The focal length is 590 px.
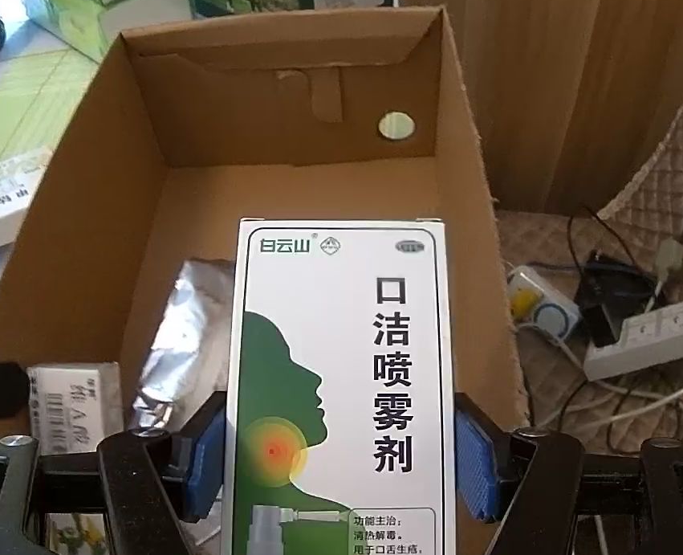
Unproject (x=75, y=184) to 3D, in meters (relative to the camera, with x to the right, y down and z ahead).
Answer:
(-0.145, -0.050, 0.303)

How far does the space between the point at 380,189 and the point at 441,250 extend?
287mm

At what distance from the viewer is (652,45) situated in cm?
68.4

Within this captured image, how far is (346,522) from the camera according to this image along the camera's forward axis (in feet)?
0.39

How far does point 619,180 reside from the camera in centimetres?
88.7

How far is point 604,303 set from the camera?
0.68m

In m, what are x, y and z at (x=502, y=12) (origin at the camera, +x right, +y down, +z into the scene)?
(0.194, -0.318, 0.657)

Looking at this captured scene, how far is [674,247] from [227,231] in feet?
1.87

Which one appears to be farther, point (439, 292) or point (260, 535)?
point (439, 292)

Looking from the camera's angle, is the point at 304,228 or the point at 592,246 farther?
the point at 592,246

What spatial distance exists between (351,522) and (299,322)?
0.149ft

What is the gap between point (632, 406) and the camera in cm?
62.4

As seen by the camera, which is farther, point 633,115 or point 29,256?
point 633,115

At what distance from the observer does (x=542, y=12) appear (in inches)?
25.75

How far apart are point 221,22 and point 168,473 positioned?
31.1 cm

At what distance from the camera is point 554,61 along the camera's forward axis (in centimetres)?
71.3

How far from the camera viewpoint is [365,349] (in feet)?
0.43

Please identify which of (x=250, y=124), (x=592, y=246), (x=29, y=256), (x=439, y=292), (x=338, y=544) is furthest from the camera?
(x=592, y=246)

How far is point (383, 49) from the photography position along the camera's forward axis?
0.35m

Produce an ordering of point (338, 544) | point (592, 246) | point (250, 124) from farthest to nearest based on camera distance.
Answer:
1. point (592, 246)
2. point (250, 124)
3. point (338, 544)

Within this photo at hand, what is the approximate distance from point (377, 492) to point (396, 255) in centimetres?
5.4

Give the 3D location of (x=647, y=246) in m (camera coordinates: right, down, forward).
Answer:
(0.409, -0.039, 0.732)

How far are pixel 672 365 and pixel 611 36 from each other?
1.372ft
